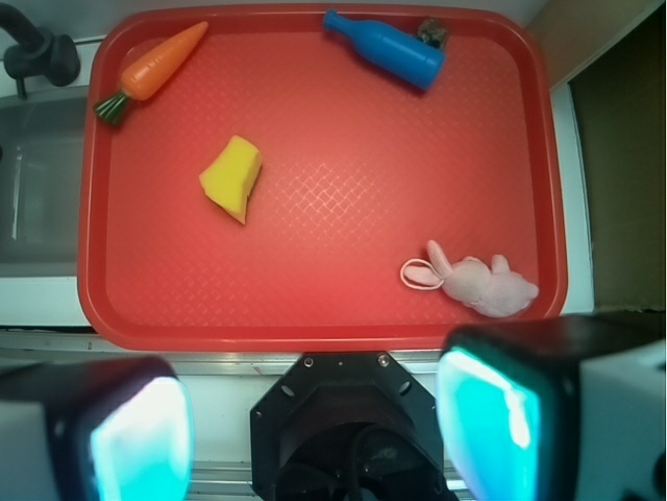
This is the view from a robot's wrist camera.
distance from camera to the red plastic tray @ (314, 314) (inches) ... 11
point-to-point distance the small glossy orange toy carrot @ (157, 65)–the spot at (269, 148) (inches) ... 5
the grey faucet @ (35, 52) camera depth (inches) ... 11
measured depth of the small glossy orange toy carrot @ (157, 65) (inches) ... 11
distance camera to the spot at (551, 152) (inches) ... 12
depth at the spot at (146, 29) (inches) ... 12
